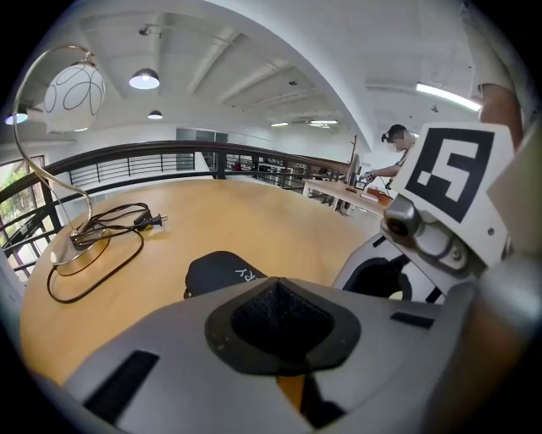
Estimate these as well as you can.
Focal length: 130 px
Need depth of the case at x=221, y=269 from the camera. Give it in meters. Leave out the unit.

0.12

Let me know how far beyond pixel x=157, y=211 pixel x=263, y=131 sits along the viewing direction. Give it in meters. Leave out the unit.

5.60

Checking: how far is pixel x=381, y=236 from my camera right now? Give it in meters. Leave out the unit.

0.10

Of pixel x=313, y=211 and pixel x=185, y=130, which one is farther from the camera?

pixel x=185, y=130

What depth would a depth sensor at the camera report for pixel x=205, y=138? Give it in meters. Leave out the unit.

4.81

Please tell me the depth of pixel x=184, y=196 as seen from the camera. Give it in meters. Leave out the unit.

0.42

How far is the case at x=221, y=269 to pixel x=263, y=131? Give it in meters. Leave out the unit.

7.27

